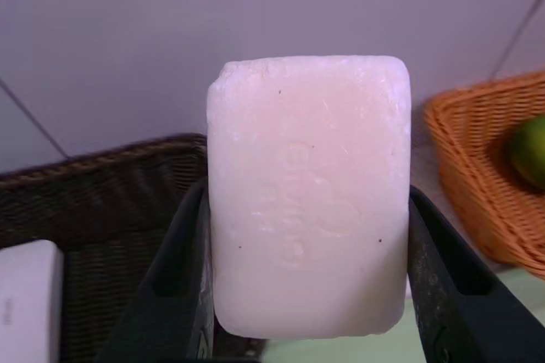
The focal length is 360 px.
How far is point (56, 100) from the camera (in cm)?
24.8
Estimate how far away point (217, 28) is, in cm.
23.7
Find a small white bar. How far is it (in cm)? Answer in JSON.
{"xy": [309, 198], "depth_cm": 10.9}
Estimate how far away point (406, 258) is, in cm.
11.4
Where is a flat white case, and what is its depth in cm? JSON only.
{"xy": [12, 319], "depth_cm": 28.7}
